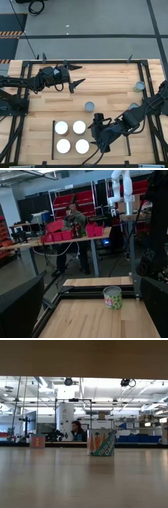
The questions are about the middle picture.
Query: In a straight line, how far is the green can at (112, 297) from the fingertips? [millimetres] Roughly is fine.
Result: Something like 448 millimeters.
